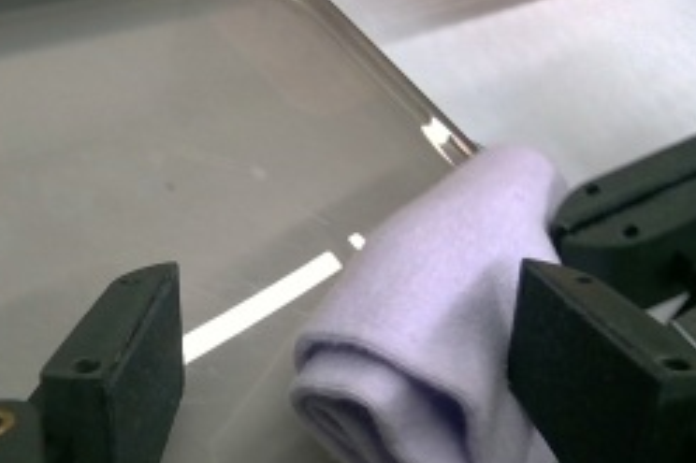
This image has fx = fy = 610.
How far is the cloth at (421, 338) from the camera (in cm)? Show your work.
Physical span ≈ 3.2 cm
Opposite edges: (300, 334), (508, 342)
Apparent span = sqrt((508 - 300)^2 + (342 - 334)^2) = 208 px
Distance = focal length * physical span / apparent span = 610 * 3.2 / 208 = 9.4 cm
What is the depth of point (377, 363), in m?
0.09
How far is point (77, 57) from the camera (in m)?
0.16
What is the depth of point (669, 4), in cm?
32.2
